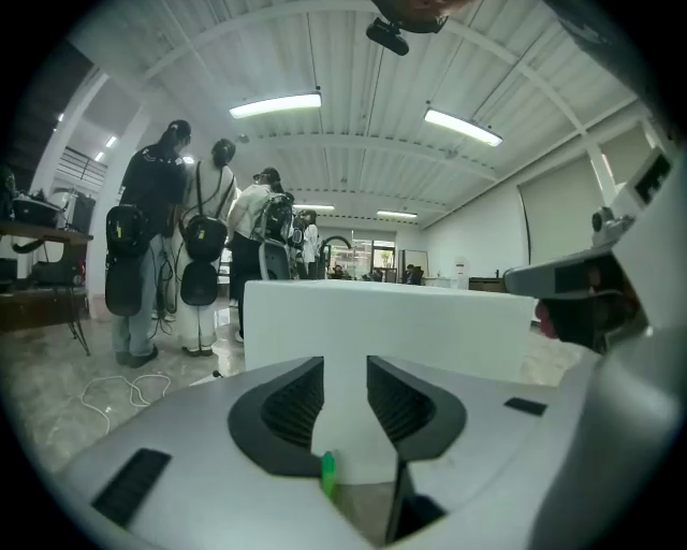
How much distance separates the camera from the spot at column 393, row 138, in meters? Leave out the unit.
2.129
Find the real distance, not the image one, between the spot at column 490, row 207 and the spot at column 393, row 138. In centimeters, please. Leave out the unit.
261.5
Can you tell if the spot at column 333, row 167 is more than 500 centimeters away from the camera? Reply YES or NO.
NO
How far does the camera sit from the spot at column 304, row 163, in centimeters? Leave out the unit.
294.9
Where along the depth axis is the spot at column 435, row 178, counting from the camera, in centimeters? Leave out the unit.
302.1
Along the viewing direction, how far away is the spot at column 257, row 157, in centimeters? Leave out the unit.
261.7
